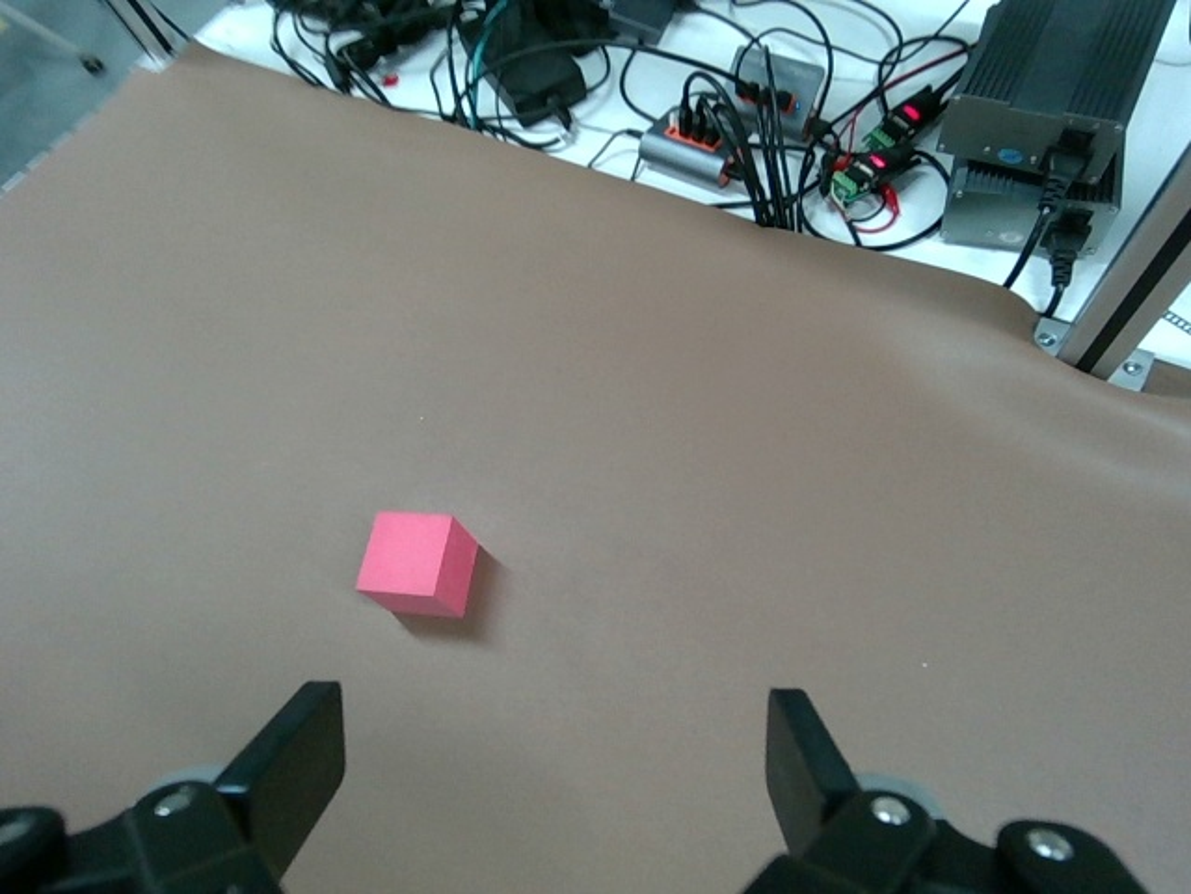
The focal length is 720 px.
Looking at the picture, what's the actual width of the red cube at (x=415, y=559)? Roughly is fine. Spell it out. eight centimetres
